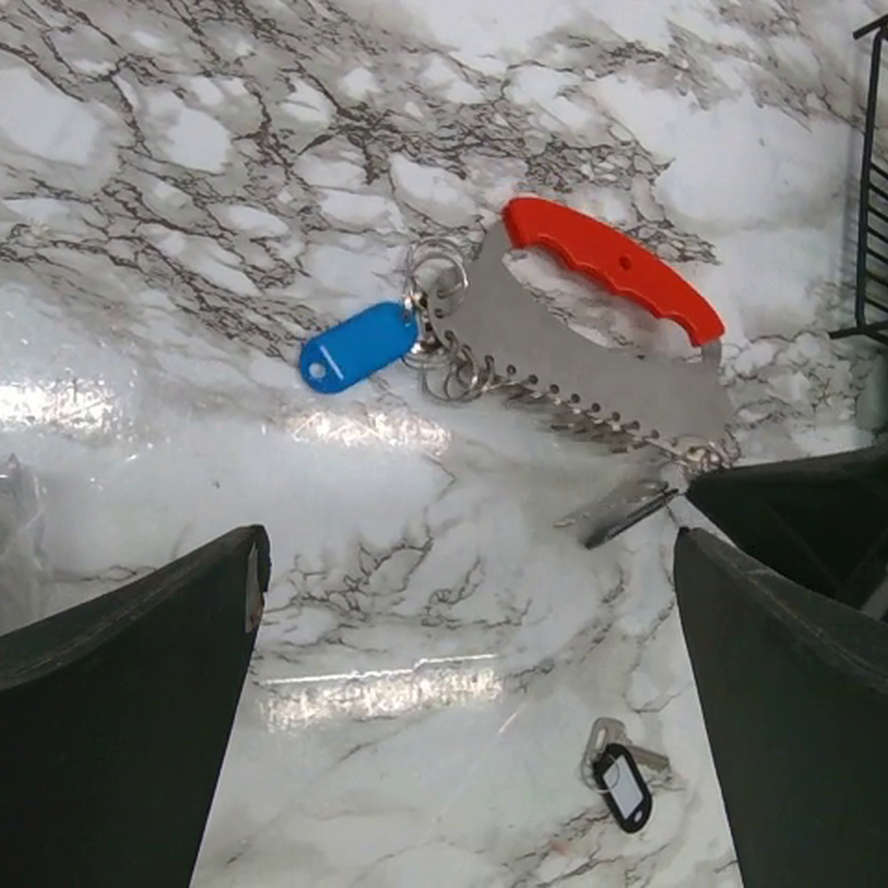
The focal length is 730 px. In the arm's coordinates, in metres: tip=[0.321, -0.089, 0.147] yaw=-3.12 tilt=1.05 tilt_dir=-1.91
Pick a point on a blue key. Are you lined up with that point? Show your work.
Blue key: pixel (376, 337)
Spot straight below the gripper: (290, 527)
Error right in the picture ≈ 0.028 m
Error up in the picture ≈ 0.070 m
Picture right, in the arm's axes = (cos(yaw), sin(yaw)) = (cos(-3.12), sin(-3.12)) = (-1.000, -0.022)
Picture up, in the arm's axes = (-sin(yaw), cos(yaw)) = (0.022, -1.000)
Move = error right * picture right + error up * picture up = 0.028 * (-1.000, -0.022) + 0.070 * (0.022, -1.000) = (-0.026, -0.071) m
Target = tip + move = (0.321, -0.089) + (-0.026, -0.071) = (0.295, -0.160) m
Length of the move = sqrt((-0.026)^2 + (-0.071)^2) = 0.076 m
Lined up (within 0.02 m)? 0.076 >= 0.02, so no
